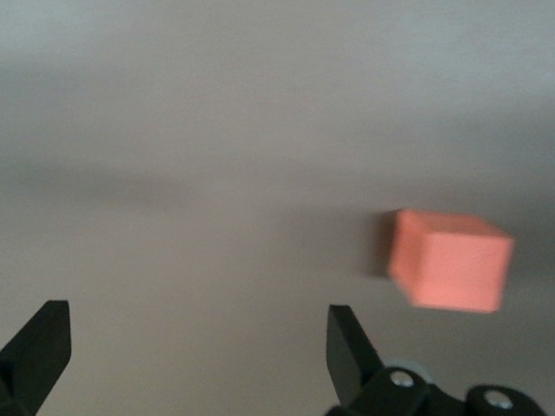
[request] How much is the width of the small matte pinkish-red foam-like cube at [450, 257]? (Unit: centimetres) No need to be exact.
[reply] 9 centimetres.
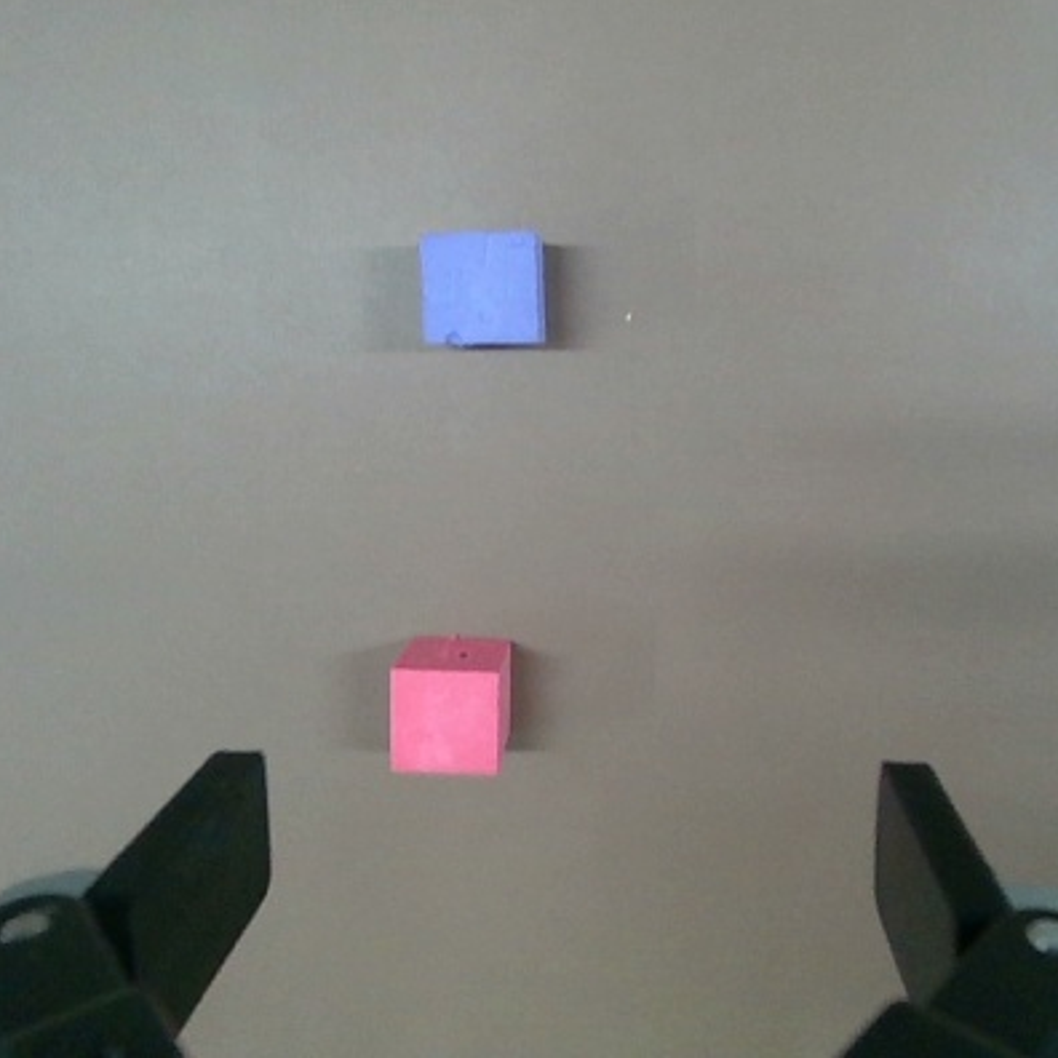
[request] How much is the width of the purple cube at [484, 297]? (Unit: centimetres) No need to be exact.
[reply] 6 centimetres.
